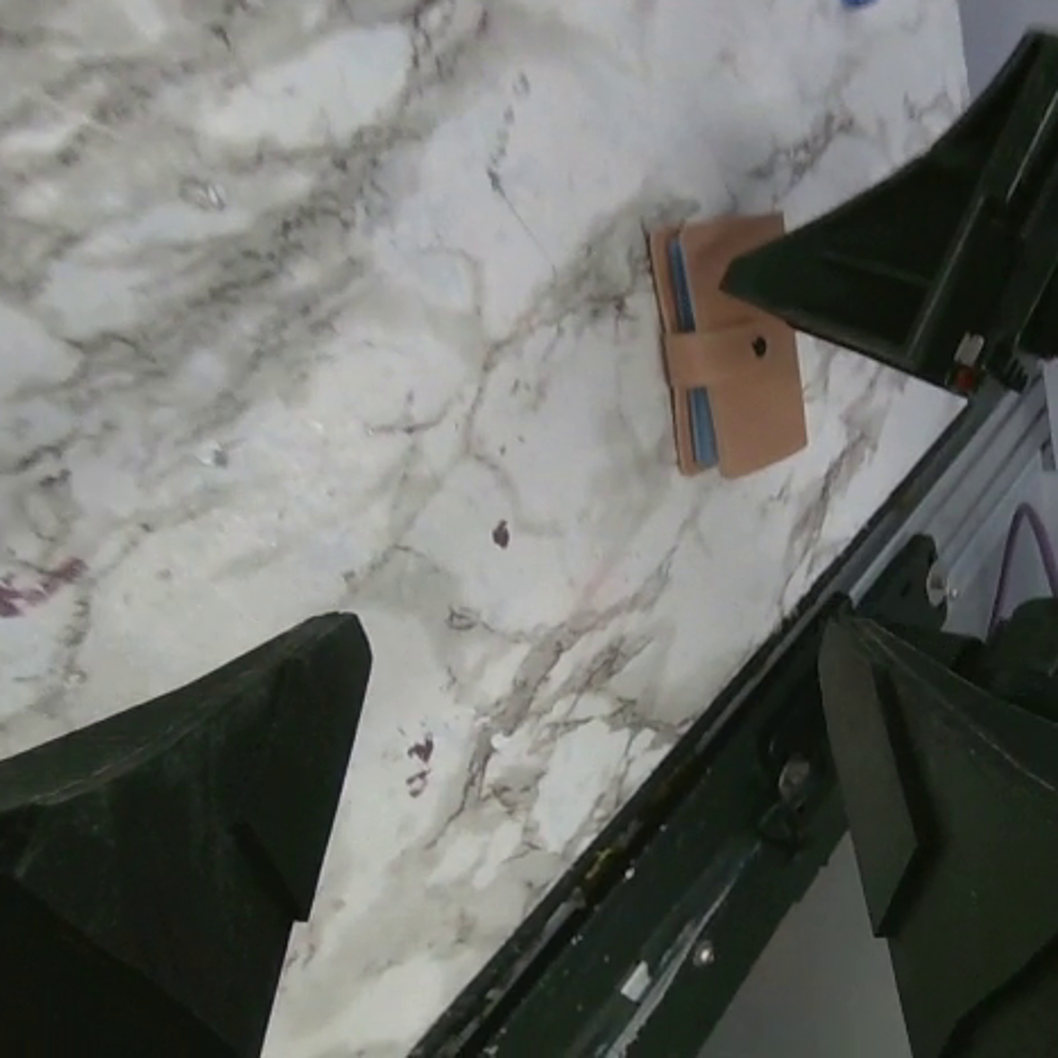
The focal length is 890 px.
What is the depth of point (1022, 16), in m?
0.532
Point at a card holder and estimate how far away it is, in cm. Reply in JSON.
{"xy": [730, 356], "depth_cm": 37.7}
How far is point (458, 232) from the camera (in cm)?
29.3
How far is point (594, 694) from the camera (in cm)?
36.3
